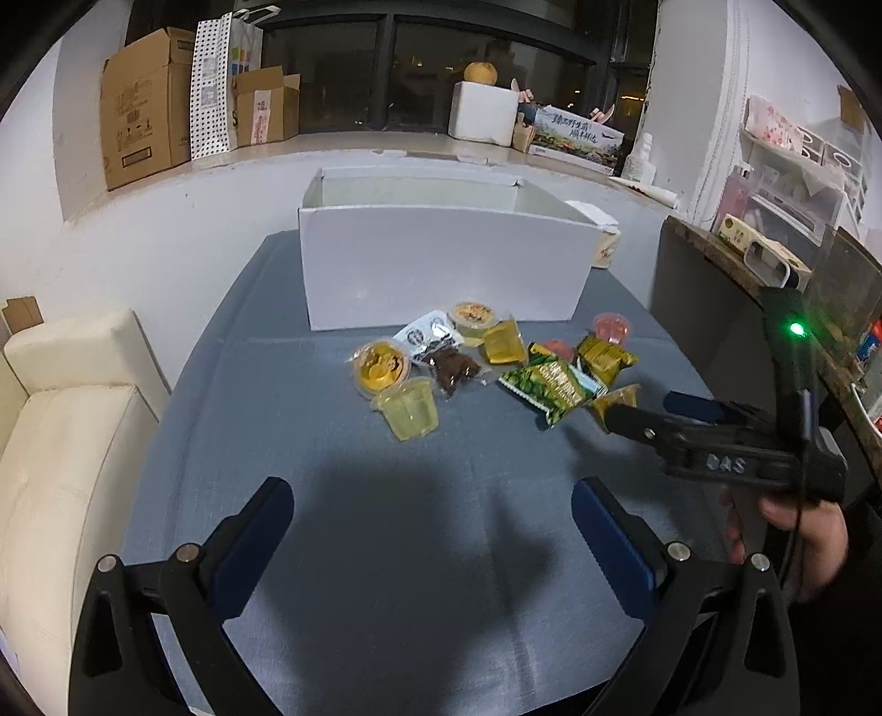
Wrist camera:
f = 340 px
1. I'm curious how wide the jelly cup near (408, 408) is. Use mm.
35
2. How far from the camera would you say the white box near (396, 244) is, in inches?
10.2
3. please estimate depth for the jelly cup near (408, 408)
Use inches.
8.6
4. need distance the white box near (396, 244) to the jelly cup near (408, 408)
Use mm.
135
